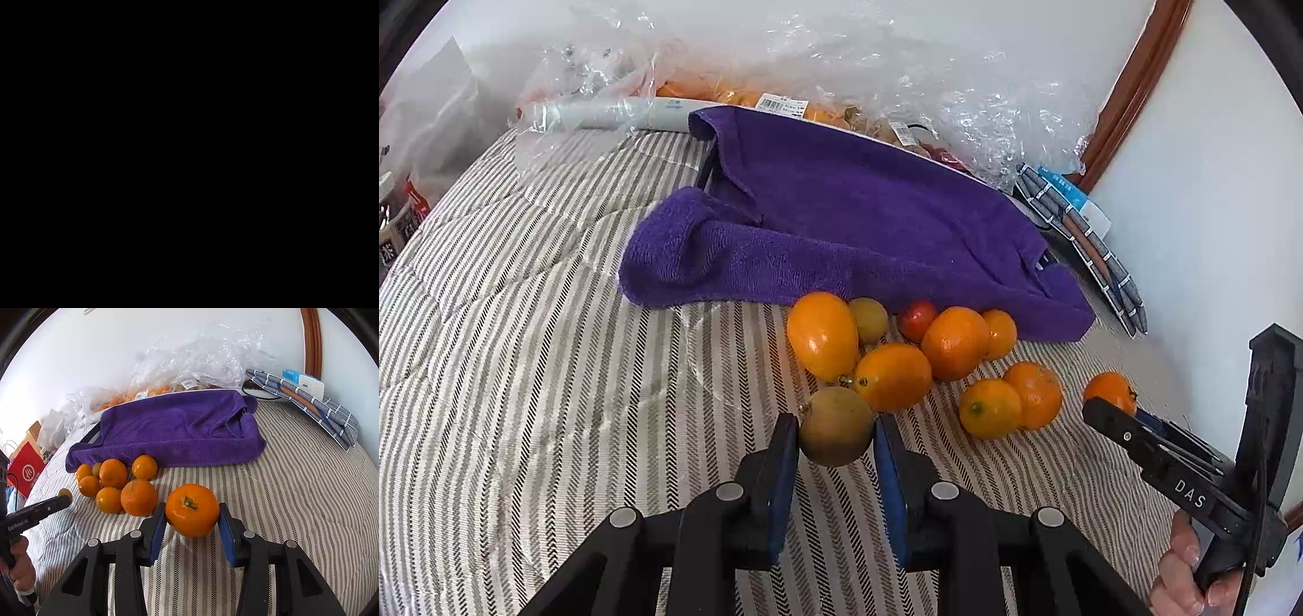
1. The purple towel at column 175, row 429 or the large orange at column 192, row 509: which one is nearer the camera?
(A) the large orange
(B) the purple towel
(A) the large orange
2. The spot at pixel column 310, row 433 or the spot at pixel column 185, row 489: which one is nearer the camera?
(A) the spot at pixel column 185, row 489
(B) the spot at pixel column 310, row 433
(A) the spot at pixel column 185, row 489
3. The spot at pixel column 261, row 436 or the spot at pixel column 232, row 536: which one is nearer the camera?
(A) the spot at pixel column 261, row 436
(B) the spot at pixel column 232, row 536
(B) the spot at pixel column 232, row 536
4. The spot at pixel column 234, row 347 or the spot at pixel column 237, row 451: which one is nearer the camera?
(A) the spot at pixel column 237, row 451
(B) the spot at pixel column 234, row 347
(A) the spot at pixel column 237, row 451
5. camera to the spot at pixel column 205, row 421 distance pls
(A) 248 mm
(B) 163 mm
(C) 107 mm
(A) 248 mm
